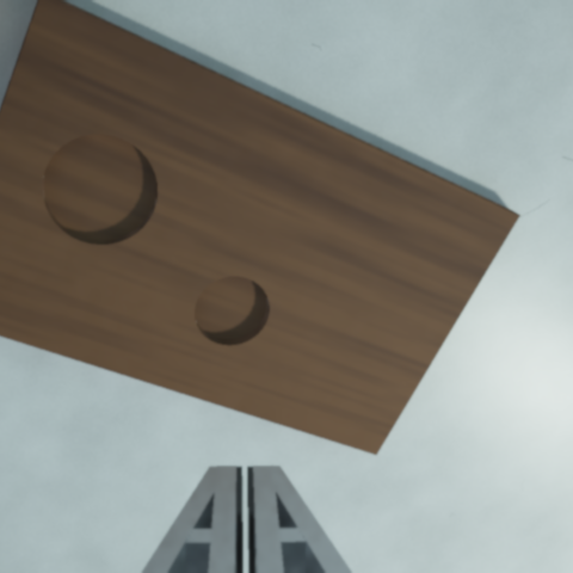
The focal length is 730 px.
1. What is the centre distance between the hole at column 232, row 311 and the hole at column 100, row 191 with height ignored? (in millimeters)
64
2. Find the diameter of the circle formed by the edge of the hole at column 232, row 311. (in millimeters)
28
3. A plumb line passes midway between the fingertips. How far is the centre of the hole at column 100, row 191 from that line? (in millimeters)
33
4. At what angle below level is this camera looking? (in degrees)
64
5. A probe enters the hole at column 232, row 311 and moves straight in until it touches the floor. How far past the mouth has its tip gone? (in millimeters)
5
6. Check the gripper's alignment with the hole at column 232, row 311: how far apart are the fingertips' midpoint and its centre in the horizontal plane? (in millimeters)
32
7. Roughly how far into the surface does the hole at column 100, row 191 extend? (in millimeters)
5
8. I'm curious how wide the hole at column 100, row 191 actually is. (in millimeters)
38
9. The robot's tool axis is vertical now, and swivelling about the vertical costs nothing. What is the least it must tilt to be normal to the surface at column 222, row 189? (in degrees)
0
